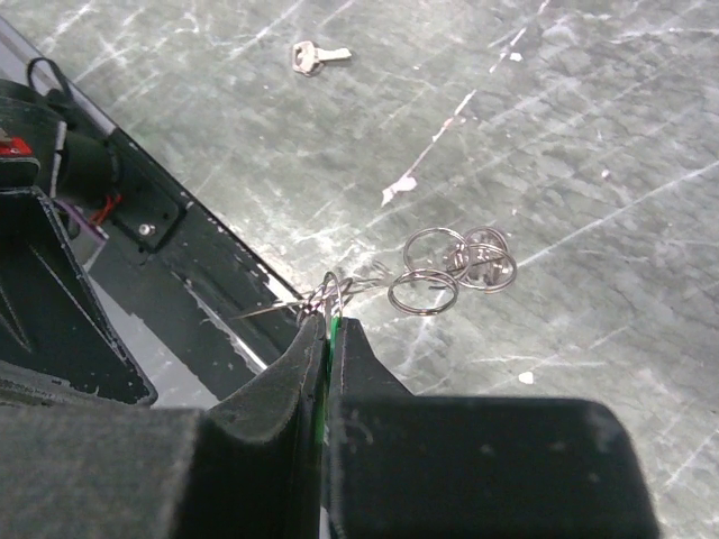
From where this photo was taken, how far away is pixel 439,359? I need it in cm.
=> 38.4
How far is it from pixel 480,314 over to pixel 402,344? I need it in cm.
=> 6.5
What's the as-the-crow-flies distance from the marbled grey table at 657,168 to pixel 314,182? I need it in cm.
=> 25.9
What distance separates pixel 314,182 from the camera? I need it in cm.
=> 41.3
